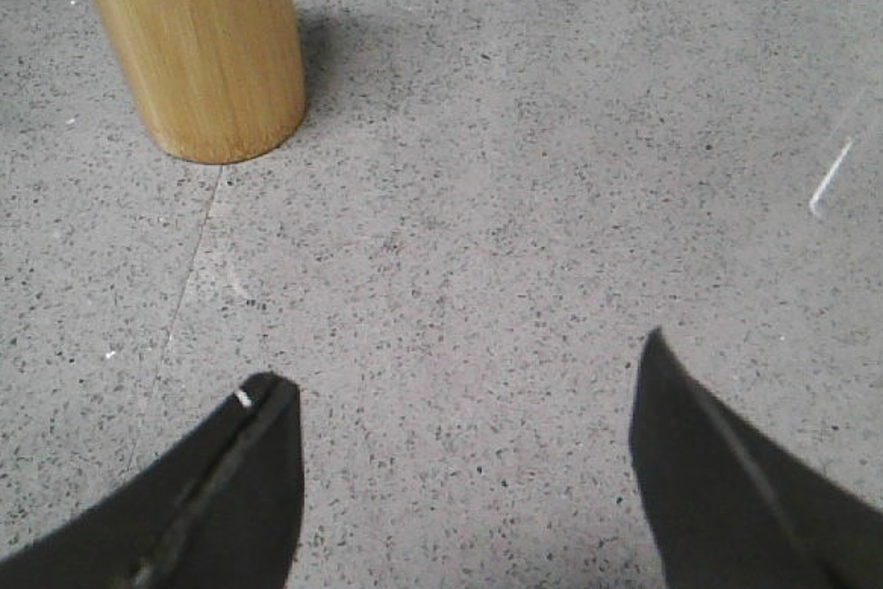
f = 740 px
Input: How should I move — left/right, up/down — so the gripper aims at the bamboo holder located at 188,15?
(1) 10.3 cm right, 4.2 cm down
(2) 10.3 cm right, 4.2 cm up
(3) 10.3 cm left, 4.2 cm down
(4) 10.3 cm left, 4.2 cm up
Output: 4
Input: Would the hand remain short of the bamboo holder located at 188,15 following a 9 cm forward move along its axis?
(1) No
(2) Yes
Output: 2
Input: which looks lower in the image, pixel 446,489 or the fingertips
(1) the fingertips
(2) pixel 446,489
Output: 2
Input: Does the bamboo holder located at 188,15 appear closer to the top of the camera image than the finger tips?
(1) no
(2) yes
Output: 2
